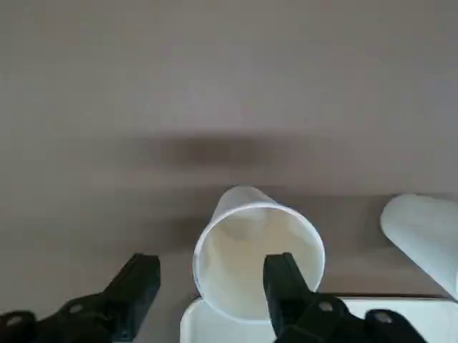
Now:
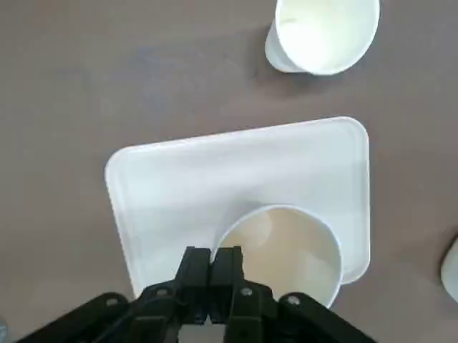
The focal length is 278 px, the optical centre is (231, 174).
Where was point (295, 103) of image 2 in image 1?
[398, 276]
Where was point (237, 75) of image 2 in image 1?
[345, 238]
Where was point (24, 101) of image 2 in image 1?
[111, 227]
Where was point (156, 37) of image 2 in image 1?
[270, 187]
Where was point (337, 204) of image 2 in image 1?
out of view
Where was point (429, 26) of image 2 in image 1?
out of view
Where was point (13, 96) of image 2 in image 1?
[100, 220]
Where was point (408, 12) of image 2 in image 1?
out of view
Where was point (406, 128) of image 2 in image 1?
out of view
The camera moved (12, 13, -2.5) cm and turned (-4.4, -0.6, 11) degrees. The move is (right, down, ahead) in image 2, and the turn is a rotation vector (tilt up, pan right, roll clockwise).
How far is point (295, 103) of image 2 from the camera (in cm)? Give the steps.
In image 1: (398, 276)
Lens distortion: small
Without the rotation = (398, 276) rotated by (4.4, 0.6, -11) degrees = (413, 220)
Parallax in x = 413 - 295 = 118 px
Pixels from centre = 413 - 231 = 182 px
Depth = (focal length * move right - pixels from centre * move ahead) / parallax = (278 * 12 - 182 * (-2.5)) / 118 = (3336 - (-455)) / 118 = 3791 / 118 = 32.1 cm
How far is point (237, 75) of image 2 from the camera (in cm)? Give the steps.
In image 1: (345, 238)
Lens distortion: small
Without the rotation = (345, 238) rotated by (4.4, 0.6, -11) degrees = (355, 193)
Parallax in x = 355 - 237 = 118 px
Pixels from centre = 355 - 231 = 124 px
Depth = (focal length * move right - pixels from centre * move ahead) / parallax = (278 * 12 - 124 * (-2.5)) / 118 = (3336 - (-310)) / 118 = 3646 / 118 = 30.9 cm
